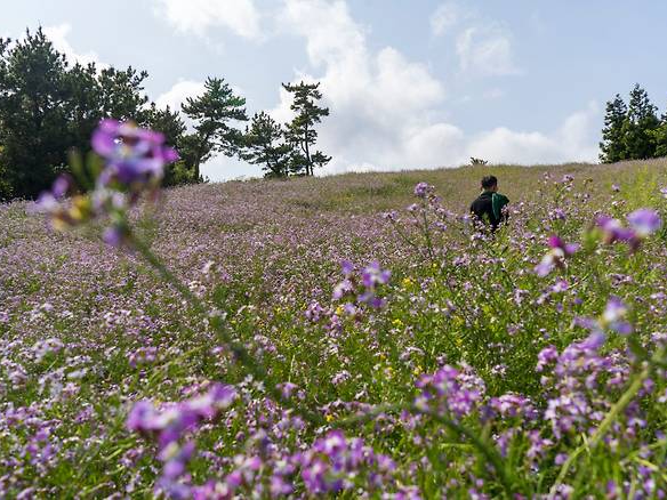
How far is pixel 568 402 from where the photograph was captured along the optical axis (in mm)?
2423

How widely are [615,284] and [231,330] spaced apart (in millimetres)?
3909

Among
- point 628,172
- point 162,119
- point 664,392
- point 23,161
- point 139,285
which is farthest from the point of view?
point 162,119

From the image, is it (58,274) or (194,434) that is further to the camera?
(58,274)

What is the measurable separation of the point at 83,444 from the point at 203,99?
1736 inches

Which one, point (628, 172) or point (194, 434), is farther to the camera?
point (628, 172)

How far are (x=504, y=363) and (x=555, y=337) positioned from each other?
41 cm

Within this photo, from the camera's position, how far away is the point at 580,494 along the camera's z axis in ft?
7.49

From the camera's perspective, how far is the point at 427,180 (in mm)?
24782

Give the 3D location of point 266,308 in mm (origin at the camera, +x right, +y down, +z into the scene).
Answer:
(-855, 755, 6771)

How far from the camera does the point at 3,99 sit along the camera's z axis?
94.8 ft

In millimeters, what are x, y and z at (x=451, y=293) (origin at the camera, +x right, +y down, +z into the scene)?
(1046, 389, 4619)

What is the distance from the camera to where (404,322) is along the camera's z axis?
5311mm

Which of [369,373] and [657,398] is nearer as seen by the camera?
[657,398]

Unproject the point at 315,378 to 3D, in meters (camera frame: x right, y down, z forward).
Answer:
(-0.16, 1.16, 4.74)

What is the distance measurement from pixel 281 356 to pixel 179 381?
149 cm

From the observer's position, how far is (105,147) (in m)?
1.61

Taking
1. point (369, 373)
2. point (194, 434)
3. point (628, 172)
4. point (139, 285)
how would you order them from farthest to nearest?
point (628, 172)
point (139, 285)
point (369, 373)
point (194, 434)

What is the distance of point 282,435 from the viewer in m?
3.04

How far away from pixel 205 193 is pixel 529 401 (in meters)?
20.0

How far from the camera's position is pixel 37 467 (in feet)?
9.95

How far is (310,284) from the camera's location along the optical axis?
782cm

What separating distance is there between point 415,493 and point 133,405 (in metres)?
1.59
